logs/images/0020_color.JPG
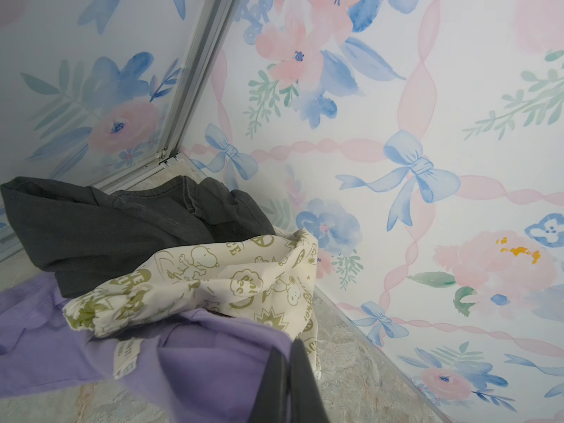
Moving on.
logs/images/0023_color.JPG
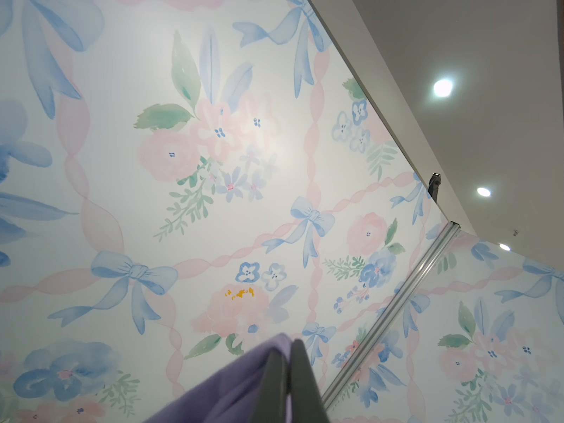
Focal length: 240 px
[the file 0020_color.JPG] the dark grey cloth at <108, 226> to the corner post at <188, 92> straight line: 0.301 m.
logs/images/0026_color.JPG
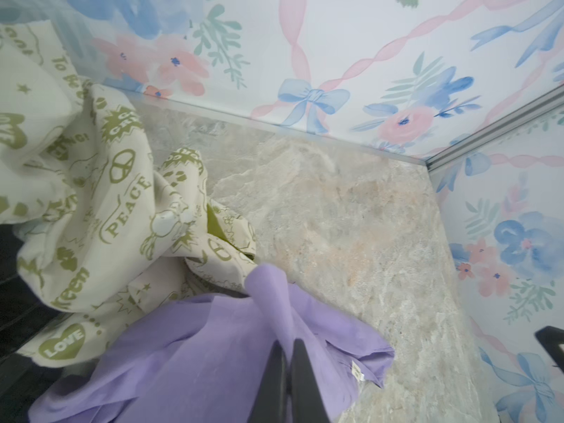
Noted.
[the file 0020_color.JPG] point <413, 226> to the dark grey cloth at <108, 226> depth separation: 0.161 m.
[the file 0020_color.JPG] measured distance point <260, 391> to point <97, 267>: 0.318 m.
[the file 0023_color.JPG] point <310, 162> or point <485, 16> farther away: Point <485, 16>.
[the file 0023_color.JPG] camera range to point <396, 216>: 0.733 m.
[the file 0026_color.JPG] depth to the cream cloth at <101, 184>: 0.210 m.
